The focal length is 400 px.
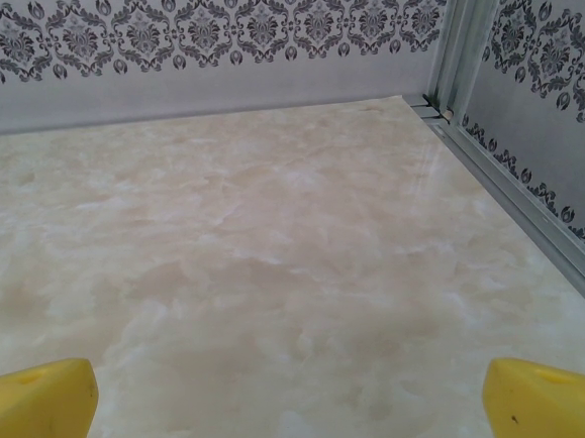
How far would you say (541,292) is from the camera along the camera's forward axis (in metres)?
0.244

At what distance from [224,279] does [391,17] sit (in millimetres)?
344

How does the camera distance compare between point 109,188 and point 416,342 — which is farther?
point 109,188

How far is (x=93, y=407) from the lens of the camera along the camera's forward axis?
3.62 inches

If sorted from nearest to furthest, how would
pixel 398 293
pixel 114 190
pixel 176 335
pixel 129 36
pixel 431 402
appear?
pixel 431 402 < pixel 176 335 < pixel 398 293 < pixel 114 190 < pixel 129 36

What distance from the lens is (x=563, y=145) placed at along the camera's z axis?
33.9 centimetres

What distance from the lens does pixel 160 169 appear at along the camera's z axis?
0.329m

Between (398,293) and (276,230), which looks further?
(276,230)

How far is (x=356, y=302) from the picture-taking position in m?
0.234

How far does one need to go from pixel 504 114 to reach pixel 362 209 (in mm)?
220

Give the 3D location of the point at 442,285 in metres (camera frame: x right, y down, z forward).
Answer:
(0.093, 0.041, 0.246)

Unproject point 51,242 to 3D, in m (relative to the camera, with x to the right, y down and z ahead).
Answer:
(-0.162, 0.016, 0.263)

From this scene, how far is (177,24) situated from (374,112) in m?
0.216

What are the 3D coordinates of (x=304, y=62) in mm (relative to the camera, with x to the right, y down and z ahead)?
(13, -172, 439)

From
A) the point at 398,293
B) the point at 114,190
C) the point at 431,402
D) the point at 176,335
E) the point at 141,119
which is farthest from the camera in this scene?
the point at 141,119

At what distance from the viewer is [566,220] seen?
340mm

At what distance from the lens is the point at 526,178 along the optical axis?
382mm

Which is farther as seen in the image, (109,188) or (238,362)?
(109,188)

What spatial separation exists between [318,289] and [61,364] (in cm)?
17.0

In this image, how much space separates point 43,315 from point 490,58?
0.459 m

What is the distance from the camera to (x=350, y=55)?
444mm

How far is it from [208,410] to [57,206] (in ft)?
0.649

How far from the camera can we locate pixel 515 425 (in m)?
0.081
